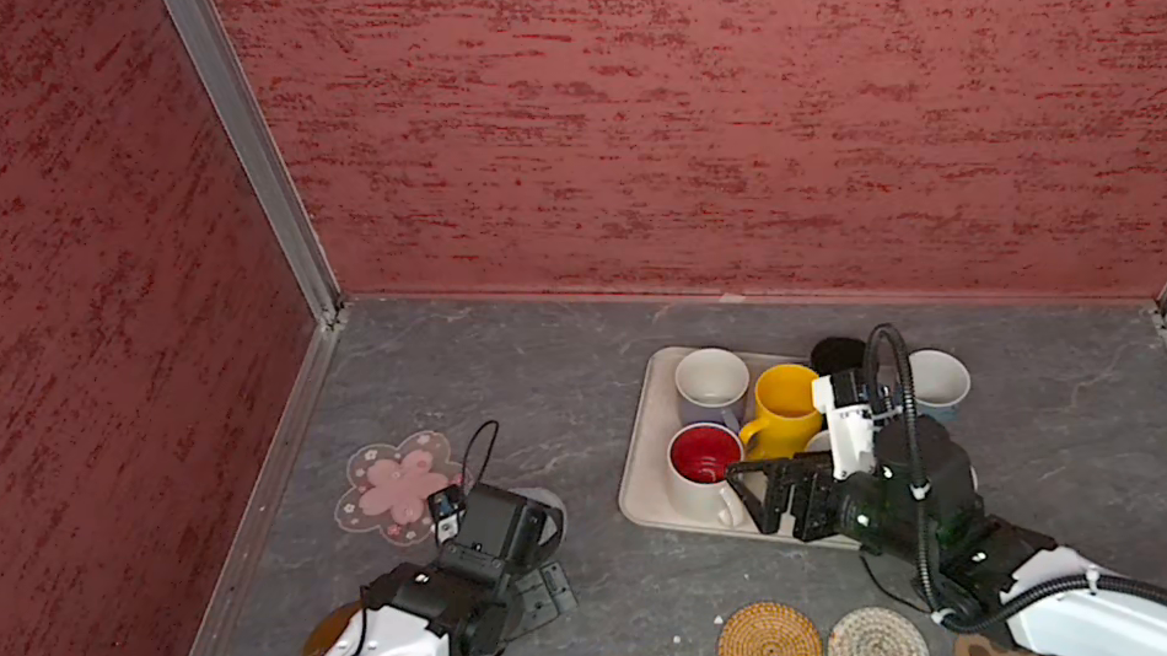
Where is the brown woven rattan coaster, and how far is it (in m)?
(770, 652), 0.918 m
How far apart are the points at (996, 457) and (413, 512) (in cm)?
69.5
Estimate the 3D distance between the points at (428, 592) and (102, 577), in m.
0.440
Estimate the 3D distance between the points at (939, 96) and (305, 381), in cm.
89.9
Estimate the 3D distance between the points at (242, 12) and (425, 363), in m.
0.451
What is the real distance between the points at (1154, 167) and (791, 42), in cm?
49.0
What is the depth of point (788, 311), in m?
1.230
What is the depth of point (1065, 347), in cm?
119.6
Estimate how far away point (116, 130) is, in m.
0.843
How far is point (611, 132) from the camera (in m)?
1.057
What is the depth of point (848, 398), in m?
0.750
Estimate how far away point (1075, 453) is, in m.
1.084
